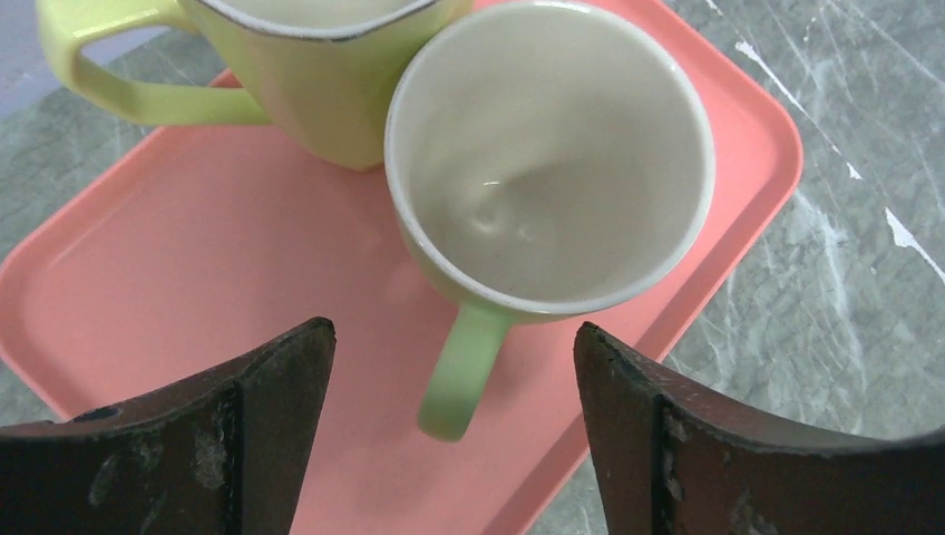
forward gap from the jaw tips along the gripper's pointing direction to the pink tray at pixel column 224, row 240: 5.7 cm
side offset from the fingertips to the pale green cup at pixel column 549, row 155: 3.4 cm right
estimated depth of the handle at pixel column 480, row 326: 12.3 cm
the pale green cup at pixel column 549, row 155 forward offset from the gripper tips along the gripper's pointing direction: 6.3 cm
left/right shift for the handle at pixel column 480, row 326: 0.9 cm right
